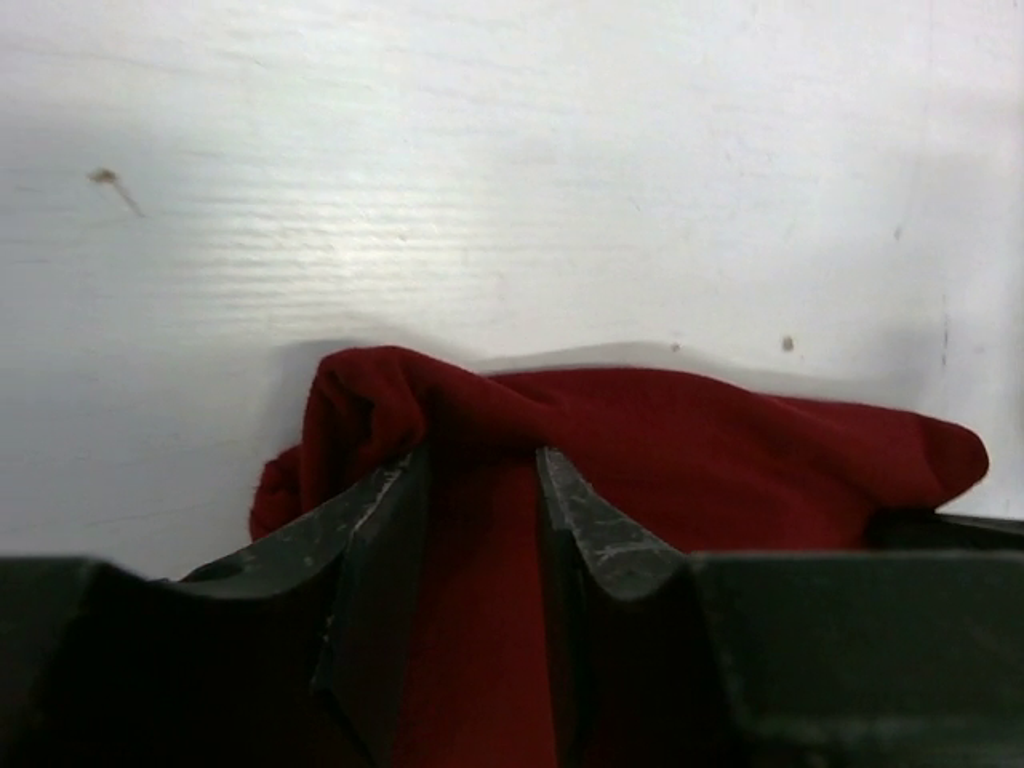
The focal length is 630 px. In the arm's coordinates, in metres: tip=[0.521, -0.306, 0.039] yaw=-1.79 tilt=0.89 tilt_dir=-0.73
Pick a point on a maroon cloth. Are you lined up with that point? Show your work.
Maroon cloth: at (716, 464)
Spot straight below the gripper: (464, 454)
Error right in the image ≈ 0.084 m
Error up in the image ≈ -0.012 m
Image right, in the arm's axes = (cos(yaw), sin(yaw)) = (cos(-1.79), sin(-1.79)) = (-0.217, -0.976)
Image up, in the arm's axes = (-sin(yaw), cos(yaw)) = (0.976, -0.217)
Move = error right × image right + error up × image up = 0.084 × (-0.217, -0.976) + (-0.012) × (0.976, -0.217) = (-0.030, -0.079) m
New position = tip + move = (0.521, -0.306) + (-0.030, -0.079) = (0.491, -0.385) m
Length of the move = √((-0.030)² + (-0.079)²) = 0.085 m
Lined up (within 0.02 m)? 0.085 ≥ 0.02, so no
